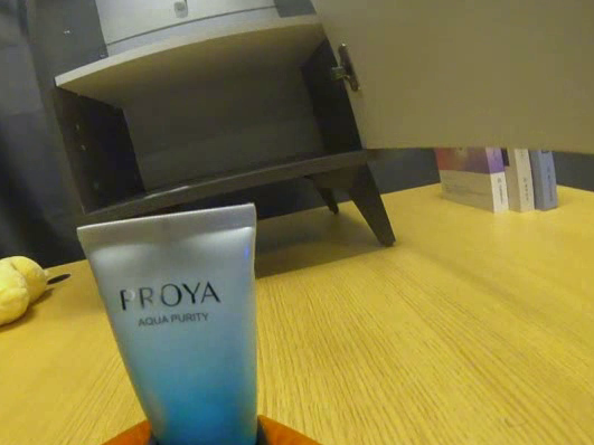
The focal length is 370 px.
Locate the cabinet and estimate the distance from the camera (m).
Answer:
(72,16), 0.440 m

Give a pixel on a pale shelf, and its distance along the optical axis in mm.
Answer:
(195, 55), 396 mm

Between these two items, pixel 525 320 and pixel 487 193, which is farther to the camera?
pixel 487 193

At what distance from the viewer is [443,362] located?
0.645 feet

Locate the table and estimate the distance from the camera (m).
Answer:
(497, 351), 0.195 m

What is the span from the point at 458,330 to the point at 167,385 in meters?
0.211

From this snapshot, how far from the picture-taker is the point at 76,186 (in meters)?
0.338

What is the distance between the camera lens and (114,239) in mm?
80

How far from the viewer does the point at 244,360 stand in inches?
3.77

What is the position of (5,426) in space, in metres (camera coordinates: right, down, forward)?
(-0.192, 0.158, 0.152)

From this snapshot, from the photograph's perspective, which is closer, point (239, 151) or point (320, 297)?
point (320, 297)

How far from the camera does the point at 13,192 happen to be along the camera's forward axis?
2.428ft

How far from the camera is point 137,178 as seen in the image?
58.0 cm

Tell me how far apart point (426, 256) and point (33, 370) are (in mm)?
422

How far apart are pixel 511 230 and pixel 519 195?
12.1 centimetres

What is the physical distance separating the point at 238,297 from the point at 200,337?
0.015 meters

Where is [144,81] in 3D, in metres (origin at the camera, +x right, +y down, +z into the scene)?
(-0.195, -0.231, 0.441)

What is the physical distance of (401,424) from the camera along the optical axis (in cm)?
15.1

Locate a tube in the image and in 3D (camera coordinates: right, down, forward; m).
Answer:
(189,351), at (-0.027, 0.039, 0.087)

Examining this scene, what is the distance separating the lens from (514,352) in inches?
7.43

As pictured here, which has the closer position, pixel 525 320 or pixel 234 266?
pixel 234 266
